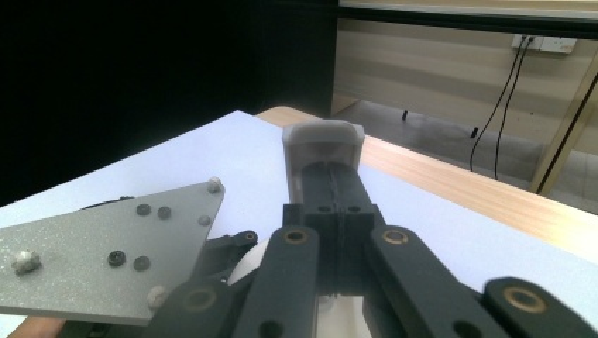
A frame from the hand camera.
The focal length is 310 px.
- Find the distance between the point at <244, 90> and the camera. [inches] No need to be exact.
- about 38 in
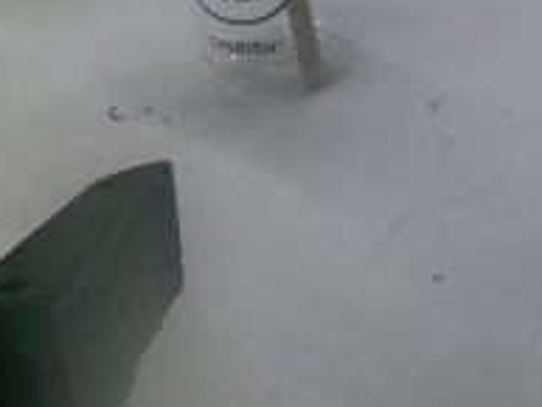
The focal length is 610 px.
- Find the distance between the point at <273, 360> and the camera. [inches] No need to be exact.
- about 6 in
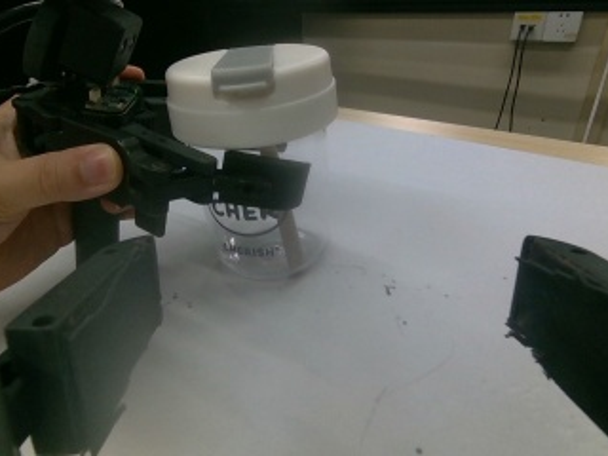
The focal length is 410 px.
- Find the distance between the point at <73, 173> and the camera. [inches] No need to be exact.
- about 6 in
